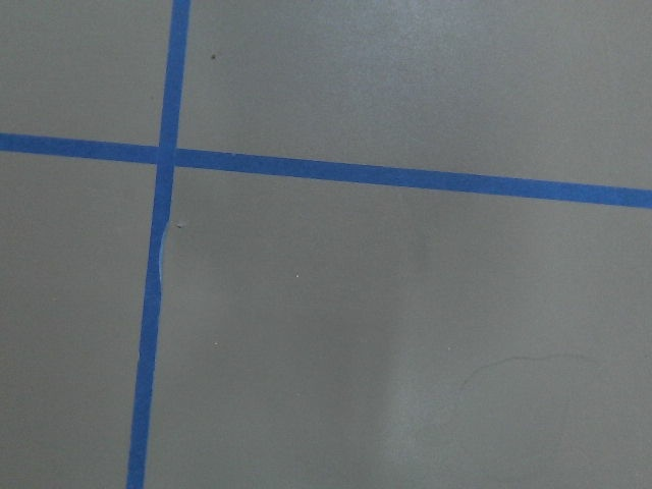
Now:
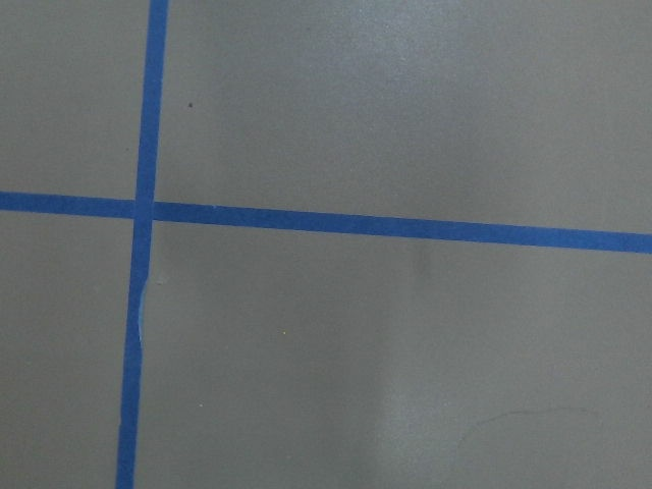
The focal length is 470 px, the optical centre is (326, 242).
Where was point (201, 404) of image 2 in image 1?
[216, 343]
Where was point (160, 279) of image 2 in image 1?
[180, 222]
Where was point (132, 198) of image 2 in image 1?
[156, 144]
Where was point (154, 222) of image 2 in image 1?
[176, 168]
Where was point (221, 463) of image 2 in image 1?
[234, 399]
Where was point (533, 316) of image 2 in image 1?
[536, 266]
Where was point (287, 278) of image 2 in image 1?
[301, 224]
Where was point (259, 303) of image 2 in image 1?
[274, 247]
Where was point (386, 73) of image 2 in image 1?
[400, 30]
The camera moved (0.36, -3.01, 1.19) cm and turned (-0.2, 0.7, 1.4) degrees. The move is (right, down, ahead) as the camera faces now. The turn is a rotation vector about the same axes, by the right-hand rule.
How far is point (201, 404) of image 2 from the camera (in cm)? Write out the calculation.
In image 1: (216, 343)
Lens distortion: small
With the camera's turn undone = (216, 343) rotated by (0.2, -0.7, -1.4) degrees = (213, 344)
Shift in y = 344 − 404 = -60 px
Pixels from centre = 344 − 242 = 102 px
Depth = (focal length × move down − pixels from centre × move ahead) / shift = (470 × (-3.01) − 102 × 1.19) / (-60) = (-1414.7 − 121.38) / (-60) = -1536.08 / (-60) = 25.6 cm
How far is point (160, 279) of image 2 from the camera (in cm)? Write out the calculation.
In image 1: (180, 222)
Lens distortion: small
With the camera's turn undone = (180, 222) rotated by (0.2, -0.7, -1.4) degrees = (173, 224)
Shift in y = 224 − 279 = -55 px
Pixels from centre = 224 − 242 = -18 px
Depth = (focal length × move down − pixels from centre × move ahead) / shift = (470 × (-3.01) − (-18) × 1.19) / (-55) = (-1414.7 − (-21.42)) / (-55) = -1393.28 / (-55) = 25.3 cm
